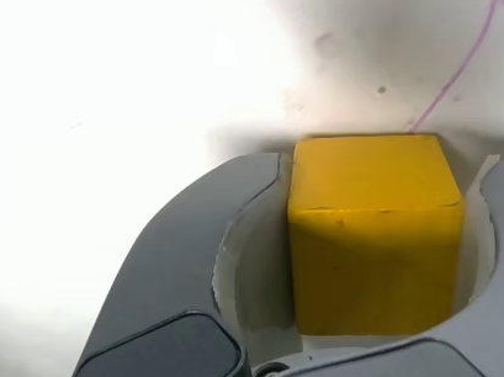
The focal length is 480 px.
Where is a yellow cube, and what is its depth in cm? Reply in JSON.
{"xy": [375, 235], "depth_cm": 10.6}
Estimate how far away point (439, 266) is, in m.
0.108
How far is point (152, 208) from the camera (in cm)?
17.1
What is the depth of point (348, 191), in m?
0.111
